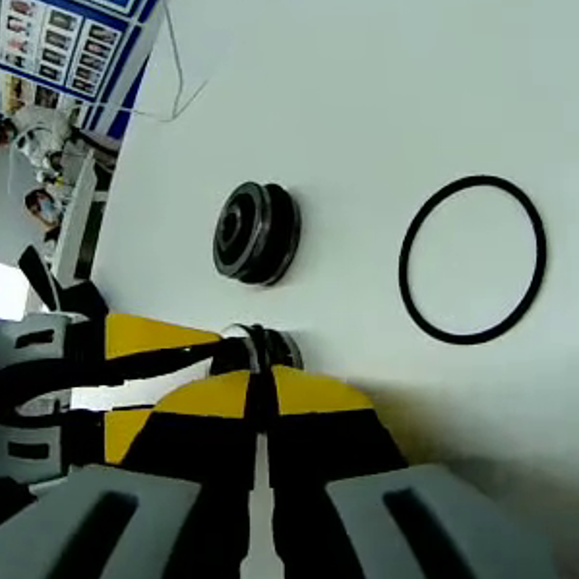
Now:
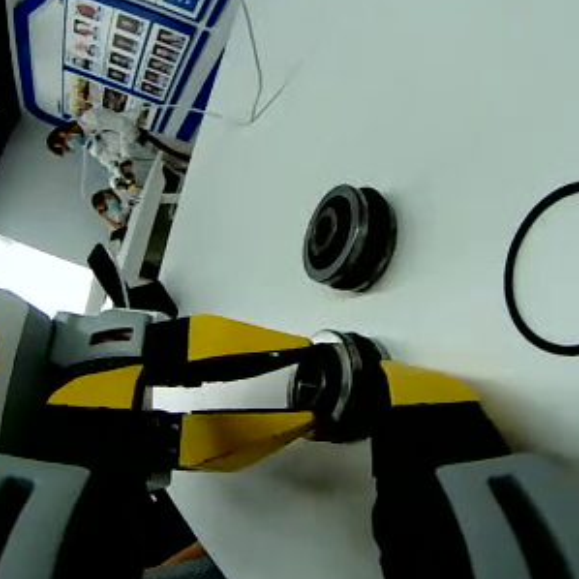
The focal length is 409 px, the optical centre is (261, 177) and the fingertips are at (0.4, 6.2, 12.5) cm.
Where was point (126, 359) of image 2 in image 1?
[49, 361]
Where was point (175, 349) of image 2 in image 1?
[94, 349]
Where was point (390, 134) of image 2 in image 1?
[296, 132]
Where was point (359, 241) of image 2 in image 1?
[261, 236]
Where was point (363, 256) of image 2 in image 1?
[265, 251]
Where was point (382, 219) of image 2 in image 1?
[285, 215]
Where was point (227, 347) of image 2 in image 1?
[142, 344]
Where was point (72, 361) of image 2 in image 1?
[0, 365]
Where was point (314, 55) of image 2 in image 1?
[231, 54]
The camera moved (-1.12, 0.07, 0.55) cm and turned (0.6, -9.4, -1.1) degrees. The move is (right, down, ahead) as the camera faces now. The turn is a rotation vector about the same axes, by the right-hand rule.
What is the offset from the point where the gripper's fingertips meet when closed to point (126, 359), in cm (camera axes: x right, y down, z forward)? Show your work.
In image 1: (49, 361)
Lens distortion: too large to triangulate
Depth ≈ 15.1 cm
Right of the camera ≈ -5.6 cm
Down from the camera ≈ 7.5 cm
Offset = (right, down, depth) - fingertips = (-5.6, 7.5, 15.1) - (0.4, 6.2, 12.5) = (-6.0, 1.3, 2.6) cm
Between the fingers? no
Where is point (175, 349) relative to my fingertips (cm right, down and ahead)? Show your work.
In image 1: (94, 349)
Lens distortion: too large to triangulate
Depth ≈ 14.7 cm
Right of the camera ≈ -3.4 cm
Down from the camera ≈ 6.7 cm
Offset = (right, down, depth) - fingertips = (-3.4, 6.7, 14.7) - (0.4, 6.2, 12.5) = (-3.8, 0.5, 2.2) cm
Between the fingers? no
